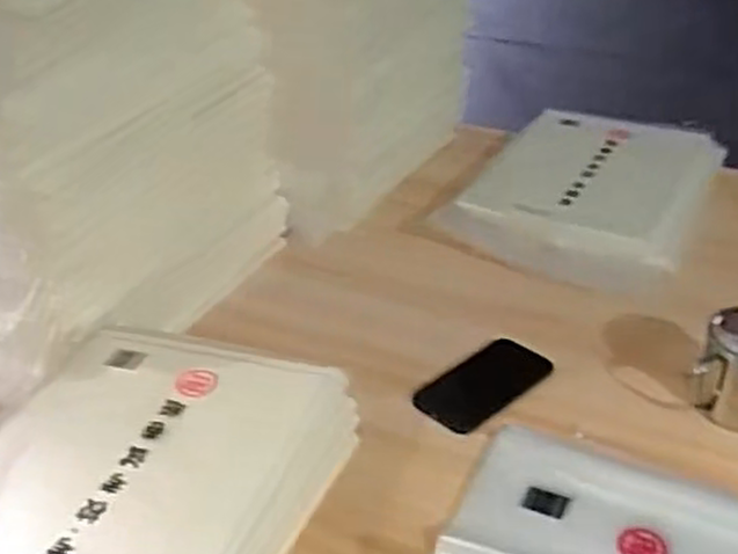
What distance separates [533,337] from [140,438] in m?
0.460

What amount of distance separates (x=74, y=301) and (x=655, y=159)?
2.770 ft

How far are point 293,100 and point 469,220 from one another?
28.6 cm

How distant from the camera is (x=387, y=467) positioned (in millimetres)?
802

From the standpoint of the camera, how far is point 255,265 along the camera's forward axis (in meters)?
1.144

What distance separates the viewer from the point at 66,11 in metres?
0.730

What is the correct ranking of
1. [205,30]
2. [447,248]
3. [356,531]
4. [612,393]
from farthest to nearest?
1. [447,248]
2. [205,30]
3. [612,393]
4. [356,531]

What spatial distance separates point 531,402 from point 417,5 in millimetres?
635

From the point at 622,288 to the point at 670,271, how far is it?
0.209 ft

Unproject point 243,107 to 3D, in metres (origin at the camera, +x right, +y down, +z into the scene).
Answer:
(-0.156, -0.212, 1.057)

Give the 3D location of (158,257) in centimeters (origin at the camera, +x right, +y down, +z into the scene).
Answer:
(-24.1, -2.2, 96.6)

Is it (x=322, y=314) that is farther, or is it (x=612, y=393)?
(x=322, y=314)

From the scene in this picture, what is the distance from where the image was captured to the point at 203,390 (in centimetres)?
78.3

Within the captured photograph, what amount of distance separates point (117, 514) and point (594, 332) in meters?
0.569

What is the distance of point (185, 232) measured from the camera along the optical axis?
1019 millimetres

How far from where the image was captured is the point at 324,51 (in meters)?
1.075

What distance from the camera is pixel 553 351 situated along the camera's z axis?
953 mm

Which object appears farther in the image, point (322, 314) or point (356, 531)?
point (322, 314)

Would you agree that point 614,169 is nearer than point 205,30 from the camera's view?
No

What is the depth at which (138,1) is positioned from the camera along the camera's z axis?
2.766 feet

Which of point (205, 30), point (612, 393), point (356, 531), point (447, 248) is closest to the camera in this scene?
point (356, 531)

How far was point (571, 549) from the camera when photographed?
27.89 inches

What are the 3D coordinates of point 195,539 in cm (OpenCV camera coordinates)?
(-13.3, 20.0, 64.5)
